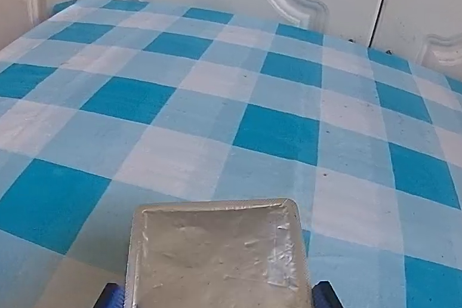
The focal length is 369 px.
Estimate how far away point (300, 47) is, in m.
0.37
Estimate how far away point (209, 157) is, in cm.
22.3
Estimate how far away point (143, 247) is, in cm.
12.8
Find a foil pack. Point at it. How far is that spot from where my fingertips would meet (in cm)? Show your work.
Where the fingertips would meet: pixel (225, 298), depth ≈ 12.9 cm
Foil pack: pixel (217, 280), depth ≈ 11.9 cm
Ahead = object depth − fingertip depth = 11.9 − 12.9 = -1.0 cm
Right of the fingertips ≈ -0.3 cm
Down from the fingertips ≈ -0.9 cm
Distance = √(ahead² + right² + down²) = √((-1.0)² + (-0.3)² + (-0.9)²) = 1.4 cm
